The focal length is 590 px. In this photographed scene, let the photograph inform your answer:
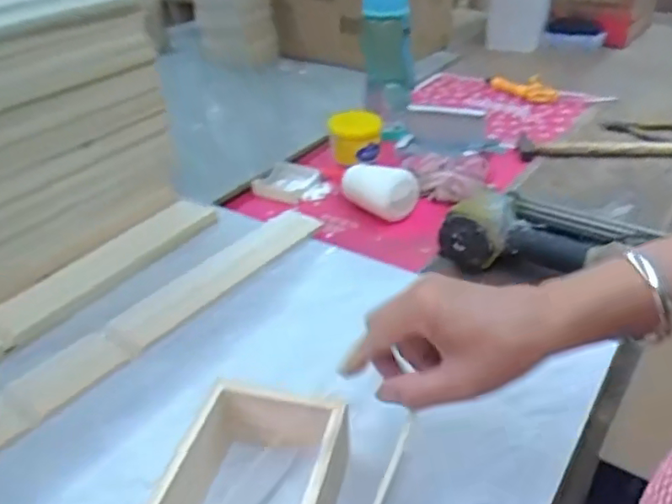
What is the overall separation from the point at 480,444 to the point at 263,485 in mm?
165

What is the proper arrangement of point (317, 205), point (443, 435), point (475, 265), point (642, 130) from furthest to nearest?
point (642, 130) → point (317, 205) → point (475, 265) → point (443, 435)

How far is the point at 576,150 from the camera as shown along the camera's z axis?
2.873 ft

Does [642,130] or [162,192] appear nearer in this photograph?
[162,192]

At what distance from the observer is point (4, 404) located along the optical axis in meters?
0.487

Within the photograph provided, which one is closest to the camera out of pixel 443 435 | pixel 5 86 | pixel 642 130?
pixel 443 435

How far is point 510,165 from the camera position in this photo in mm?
849

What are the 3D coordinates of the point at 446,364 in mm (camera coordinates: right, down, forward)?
(68, 69, 361)

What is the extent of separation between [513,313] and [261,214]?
0.493 metres

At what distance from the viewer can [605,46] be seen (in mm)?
1282

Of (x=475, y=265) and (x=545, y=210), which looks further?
(x=545, y=210)

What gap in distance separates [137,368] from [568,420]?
1.203 feet

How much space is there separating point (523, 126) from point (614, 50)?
47.3 centimetres

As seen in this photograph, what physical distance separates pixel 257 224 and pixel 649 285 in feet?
1.523

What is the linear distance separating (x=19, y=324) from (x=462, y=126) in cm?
66.5

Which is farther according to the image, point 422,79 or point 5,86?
point 422,79

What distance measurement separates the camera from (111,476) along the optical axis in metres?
0.429

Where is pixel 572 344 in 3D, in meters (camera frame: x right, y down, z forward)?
(0.146, 0.057, 0.363)

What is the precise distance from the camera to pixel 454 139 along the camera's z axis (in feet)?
3.020

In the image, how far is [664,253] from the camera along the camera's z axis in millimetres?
358

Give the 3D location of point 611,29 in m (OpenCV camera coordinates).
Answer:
(0.604, -0.489, 1.292)

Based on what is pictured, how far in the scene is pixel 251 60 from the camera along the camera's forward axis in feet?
4.228

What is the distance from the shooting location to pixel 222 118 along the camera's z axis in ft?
3.569
